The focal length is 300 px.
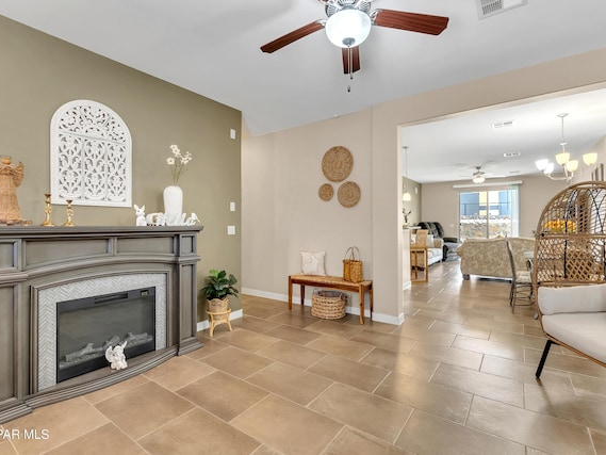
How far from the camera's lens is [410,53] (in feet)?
8.48

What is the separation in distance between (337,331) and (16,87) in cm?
351

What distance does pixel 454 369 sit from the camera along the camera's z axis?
242cm

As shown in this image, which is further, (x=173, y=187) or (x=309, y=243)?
(x=309, y=243)

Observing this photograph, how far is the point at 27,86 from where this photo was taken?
239 centimetres

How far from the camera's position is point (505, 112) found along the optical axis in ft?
13.6

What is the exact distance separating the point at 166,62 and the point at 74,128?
3.27 ft

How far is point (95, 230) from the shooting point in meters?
2.31

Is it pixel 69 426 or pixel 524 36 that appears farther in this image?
pixel 524 36

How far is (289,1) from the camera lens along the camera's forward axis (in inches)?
79.8

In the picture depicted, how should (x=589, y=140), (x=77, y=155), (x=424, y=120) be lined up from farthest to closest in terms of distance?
(x=589, y=140), (x=424, y=120), (x=77, y=155)

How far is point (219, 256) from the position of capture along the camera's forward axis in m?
3.76

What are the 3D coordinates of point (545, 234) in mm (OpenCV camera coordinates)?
(2144, 66, 2533)

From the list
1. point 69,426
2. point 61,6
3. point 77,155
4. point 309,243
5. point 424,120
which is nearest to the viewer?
point 69,426

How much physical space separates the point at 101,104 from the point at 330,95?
7.50 feet

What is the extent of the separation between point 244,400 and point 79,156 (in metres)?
2.40

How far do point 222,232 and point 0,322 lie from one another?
6.92 ft

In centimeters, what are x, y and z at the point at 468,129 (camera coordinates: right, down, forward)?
(280, -166, 492)

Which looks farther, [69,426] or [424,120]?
[424,120]

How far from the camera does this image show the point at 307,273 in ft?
14.1

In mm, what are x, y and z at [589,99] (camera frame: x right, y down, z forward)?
(3692, -1644, 3672)

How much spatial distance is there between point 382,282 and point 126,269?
275cm

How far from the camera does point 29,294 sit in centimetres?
209
